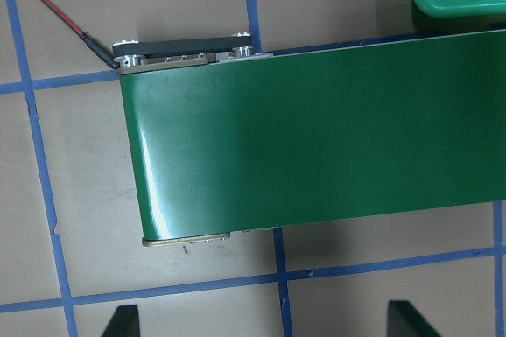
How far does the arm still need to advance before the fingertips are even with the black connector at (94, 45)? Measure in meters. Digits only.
0.27
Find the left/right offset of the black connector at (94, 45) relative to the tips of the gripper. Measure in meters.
left 0.15
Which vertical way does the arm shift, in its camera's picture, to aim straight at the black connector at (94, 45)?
up
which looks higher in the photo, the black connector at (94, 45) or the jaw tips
the black connector at (94, 45)
